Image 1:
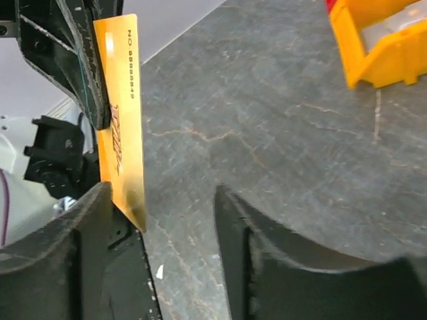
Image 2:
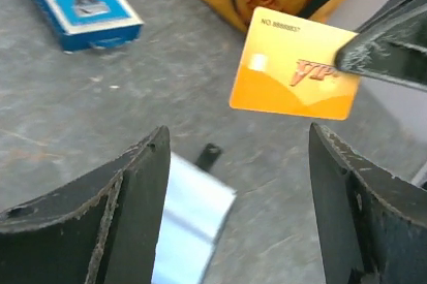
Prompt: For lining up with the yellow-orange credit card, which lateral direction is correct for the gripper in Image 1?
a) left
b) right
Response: a)

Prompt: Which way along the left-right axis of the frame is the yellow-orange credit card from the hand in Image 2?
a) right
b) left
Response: a)

